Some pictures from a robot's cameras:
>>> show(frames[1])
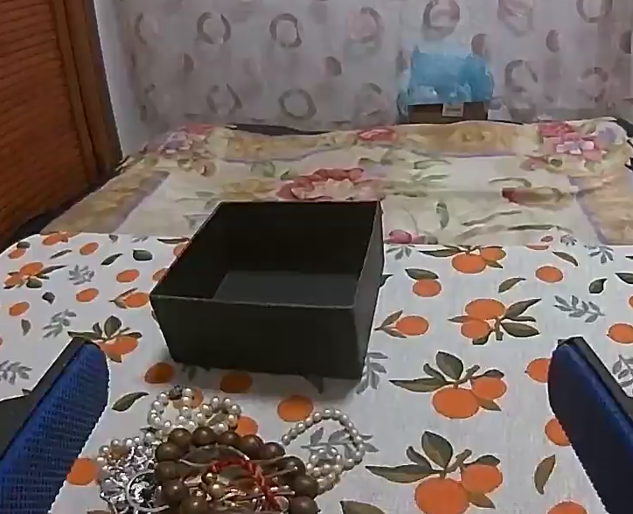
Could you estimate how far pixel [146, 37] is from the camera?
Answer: 2.19 m
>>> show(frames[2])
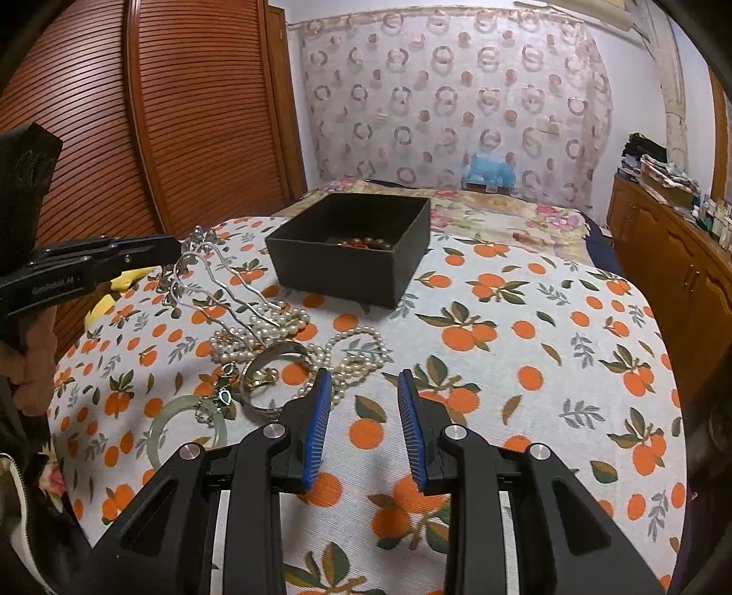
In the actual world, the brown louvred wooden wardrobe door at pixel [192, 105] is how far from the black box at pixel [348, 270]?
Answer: 1.06 m
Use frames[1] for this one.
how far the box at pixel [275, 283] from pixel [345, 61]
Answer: 1.89 m
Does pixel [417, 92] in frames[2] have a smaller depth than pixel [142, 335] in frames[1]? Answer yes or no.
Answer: no
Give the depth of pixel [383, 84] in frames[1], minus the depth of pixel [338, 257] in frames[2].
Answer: 1.91 m
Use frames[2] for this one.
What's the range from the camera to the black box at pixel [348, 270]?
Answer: 0.23 m
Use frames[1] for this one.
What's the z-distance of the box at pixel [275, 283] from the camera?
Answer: 0.42 m
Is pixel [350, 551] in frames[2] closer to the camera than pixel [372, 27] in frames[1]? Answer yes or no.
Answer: yes
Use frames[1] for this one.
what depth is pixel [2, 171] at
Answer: 1.09 m
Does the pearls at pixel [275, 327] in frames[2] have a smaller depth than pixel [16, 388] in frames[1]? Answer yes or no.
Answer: yes
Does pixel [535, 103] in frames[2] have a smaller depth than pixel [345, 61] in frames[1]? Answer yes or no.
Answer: yes
